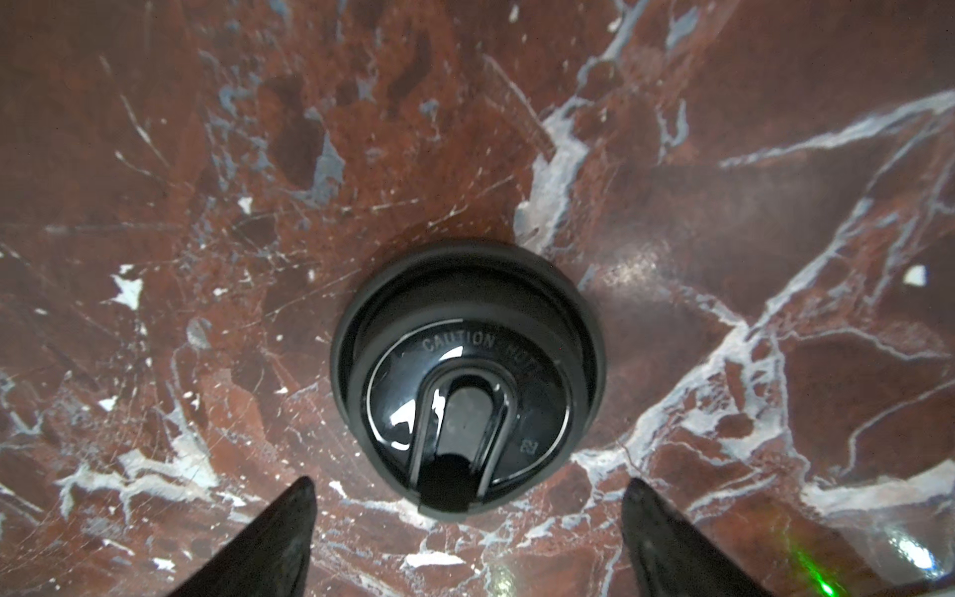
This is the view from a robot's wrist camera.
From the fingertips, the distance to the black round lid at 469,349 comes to 38 mm.
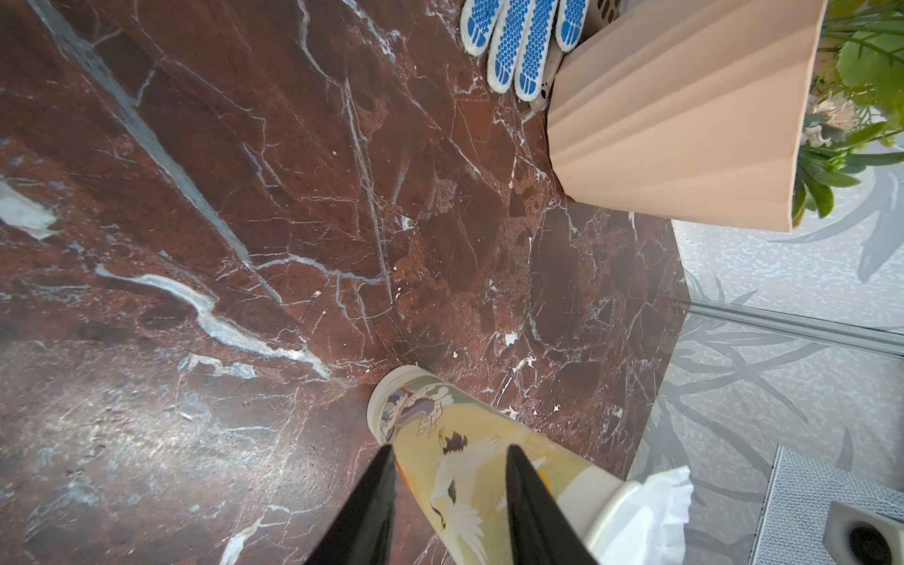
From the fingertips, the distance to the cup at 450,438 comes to 87 mm.
